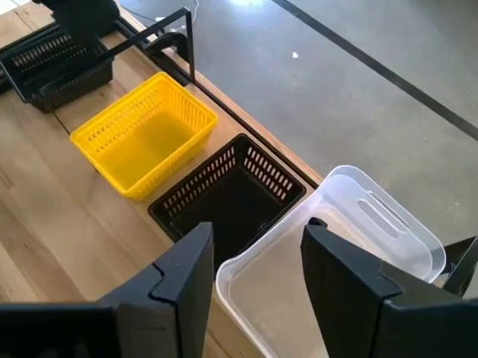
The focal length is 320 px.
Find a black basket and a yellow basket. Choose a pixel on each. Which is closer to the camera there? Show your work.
Black basket: pixel (54, 56), depth: about 57.4 cm
Yellow basket: pixel (146, 134), depth: about 50.2 cm
Comparison: 50.2 < 57.4
Closer to the camera: yellow basket
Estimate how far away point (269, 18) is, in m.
1.935
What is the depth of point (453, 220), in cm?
139.9
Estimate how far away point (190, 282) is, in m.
0.067
